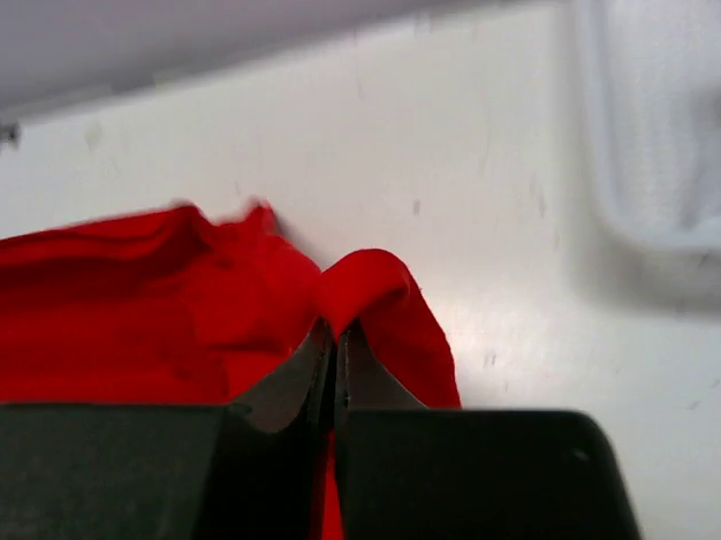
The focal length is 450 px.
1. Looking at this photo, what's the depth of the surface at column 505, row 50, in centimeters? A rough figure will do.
45 centimeters
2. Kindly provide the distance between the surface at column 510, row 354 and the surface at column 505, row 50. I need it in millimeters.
299 millimeters
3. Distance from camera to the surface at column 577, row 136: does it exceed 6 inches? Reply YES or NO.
YES
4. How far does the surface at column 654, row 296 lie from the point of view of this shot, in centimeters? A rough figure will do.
34 centimeters
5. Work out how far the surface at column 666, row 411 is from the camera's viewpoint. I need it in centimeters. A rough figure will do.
32 centimeters
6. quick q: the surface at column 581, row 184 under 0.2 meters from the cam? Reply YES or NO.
NO
